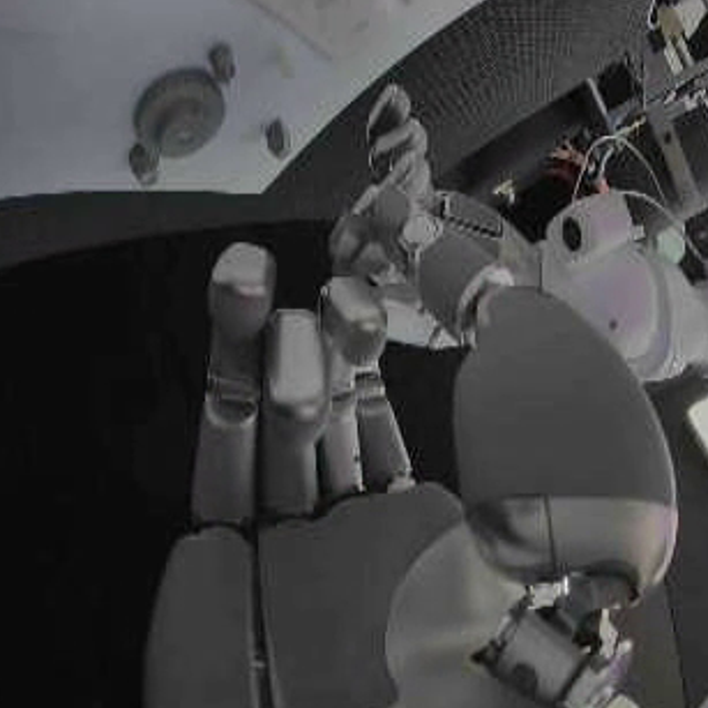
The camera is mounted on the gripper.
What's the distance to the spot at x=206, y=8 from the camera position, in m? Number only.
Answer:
0.114
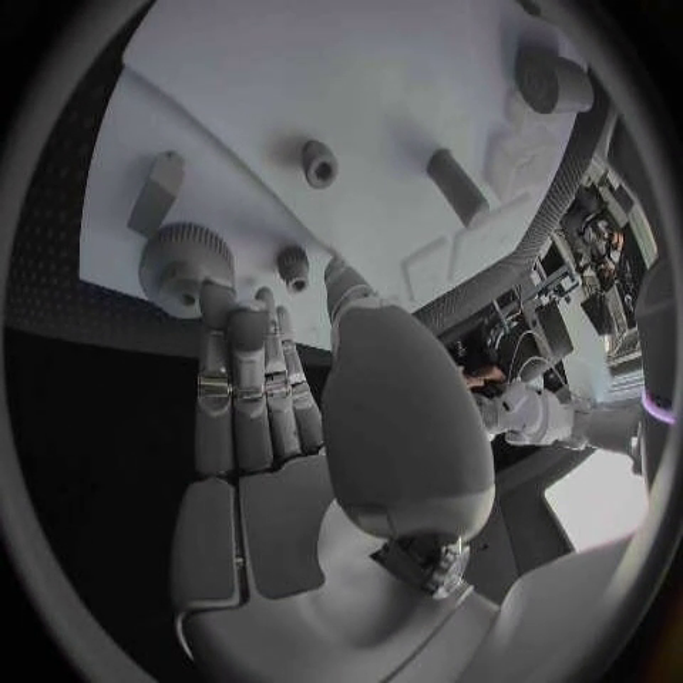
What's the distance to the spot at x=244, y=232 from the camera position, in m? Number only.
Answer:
0.095
